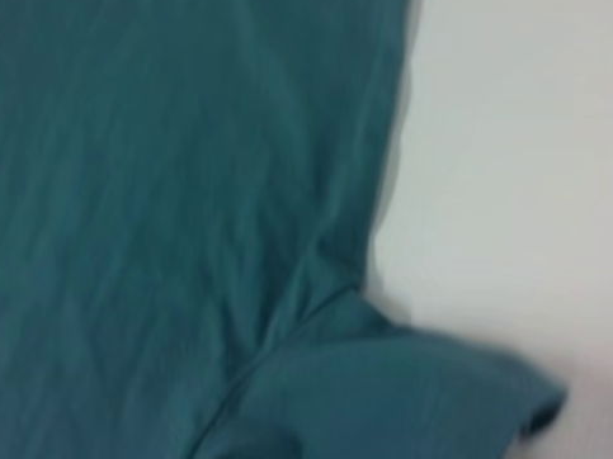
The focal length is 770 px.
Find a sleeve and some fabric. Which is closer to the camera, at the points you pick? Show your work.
Sleeve: at (366, 388), depth ≈ 24.6 cm
Fabric: at (123, 60), depth ≈ 37.2 cm
Comparison: 24.6 < 37.2
Closer: sleeve
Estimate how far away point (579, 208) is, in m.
0.26
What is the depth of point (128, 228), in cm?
31.8
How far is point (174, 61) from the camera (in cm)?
35.9
